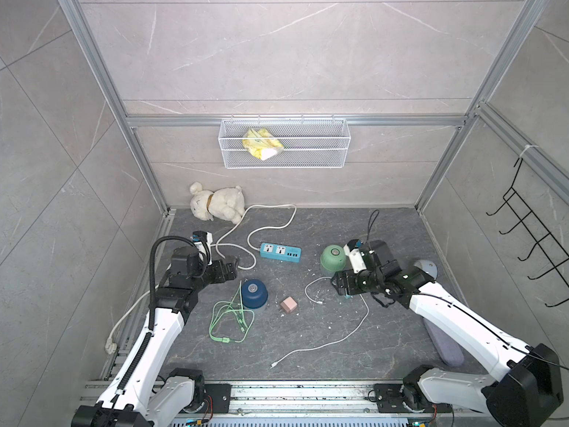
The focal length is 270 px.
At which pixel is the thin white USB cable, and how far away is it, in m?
(362, 298), 0.946 m
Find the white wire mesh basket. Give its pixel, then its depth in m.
(306, 139), 0.928 m
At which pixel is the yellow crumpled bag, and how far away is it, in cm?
(261, 143), 86.5 cm
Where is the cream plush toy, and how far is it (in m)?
(231, 207), 1.107 m
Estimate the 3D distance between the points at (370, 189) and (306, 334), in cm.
69.3
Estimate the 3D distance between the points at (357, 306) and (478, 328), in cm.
48.7
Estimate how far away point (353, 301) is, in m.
0.941
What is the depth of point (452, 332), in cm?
48.8
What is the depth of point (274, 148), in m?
0.858
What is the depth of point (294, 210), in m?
1.212
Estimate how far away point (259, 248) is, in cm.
106.7
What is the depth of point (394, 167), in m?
1.111
